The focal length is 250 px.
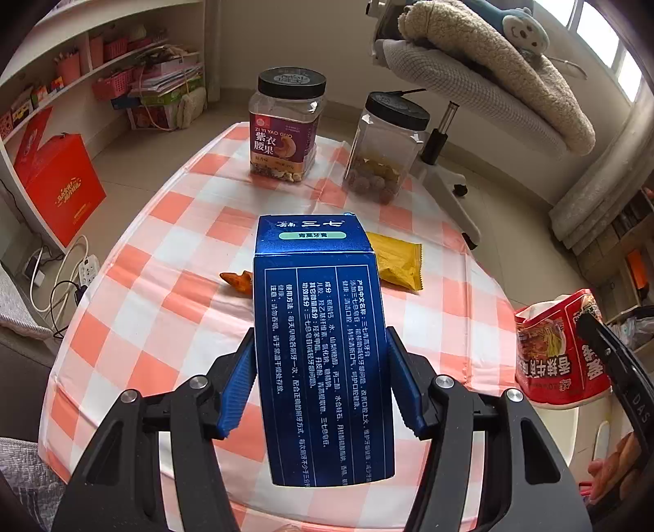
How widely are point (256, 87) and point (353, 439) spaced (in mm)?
1381

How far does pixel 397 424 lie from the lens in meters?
0.225

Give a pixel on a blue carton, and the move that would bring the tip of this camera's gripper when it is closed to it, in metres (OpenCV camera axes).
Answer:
(323, 348), offset (0.001, -0.004, -0.032)

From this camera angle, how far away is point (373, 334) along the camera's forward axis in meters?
0.103

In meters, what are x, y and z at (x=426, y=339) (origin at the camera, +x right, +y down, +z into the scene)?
(0.127, 0.084, 0.281)

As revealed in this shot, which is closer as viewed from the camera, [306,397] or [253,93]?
[306,397]

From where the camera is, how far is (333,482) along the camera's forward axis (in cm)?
8.1

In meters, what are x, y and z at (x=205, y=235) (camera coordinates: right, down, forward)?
(-0.155, -0.048, 0.309)

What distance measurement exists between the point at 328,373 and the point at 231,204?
31.4 cm

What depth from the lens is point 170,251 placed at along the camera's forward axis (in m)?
0.287

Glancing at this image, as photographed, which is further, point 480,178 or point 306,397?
point 480,178

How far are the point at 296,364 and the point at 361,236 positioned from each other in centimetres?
6.8

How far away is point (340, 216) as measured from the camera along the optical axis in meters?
0.136

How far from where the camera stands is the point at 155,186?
0.696 metres

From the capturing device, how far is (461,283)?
0.331 m

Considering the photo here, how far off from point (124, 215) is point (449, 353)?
0.910 meters

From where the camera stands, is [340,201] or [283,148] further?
[340,201]

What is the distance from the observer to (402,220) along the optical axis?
0.378 metres
